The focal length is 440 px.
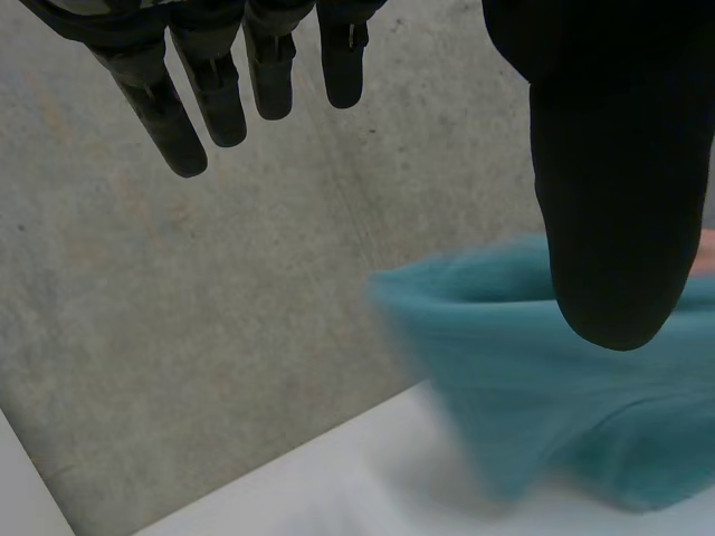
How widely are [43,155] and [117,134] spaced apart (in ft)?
0.32

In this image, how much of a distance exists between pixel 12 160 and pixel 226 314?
1.133ft

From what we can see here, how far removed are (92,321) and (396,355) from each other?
46.7 cm

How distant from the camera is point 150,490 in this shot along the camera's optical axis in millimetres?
654

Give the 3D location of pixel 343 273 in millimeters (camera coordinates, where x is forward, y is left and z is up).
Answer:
(713, 24, -2)

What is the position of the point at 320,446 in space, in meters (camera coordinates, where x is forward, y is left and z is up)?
(0.688, 0.061, -0.275)

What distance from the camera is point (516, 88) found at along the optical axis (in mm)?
776

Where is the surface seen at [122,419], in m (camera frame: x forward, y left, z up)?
(0.637, 0.346, -0.216)

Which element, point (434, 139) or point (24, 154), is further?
point (434, 139)

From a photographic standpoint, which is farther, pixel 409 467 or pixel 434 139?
pixel 434 139

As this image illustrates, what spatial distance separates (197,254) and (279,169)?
179 millimetres

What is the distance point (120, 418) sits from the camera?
636 mm

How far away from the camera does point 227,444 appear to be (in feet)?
2.23

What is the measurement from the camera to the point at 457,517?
46.6cm

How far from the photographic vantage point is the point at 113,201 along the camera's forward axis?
2.009 ft

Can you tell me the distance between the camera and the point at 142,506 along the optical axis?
2.140 ft

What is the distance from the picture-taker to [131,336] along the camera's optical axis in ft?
2.07

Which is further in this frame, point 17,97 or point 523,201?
point 523,201

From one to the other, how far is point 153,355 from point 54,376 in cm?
13.1

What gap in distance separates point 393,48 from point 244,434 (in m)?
0.66

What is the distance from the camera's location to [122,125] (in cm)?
60.7
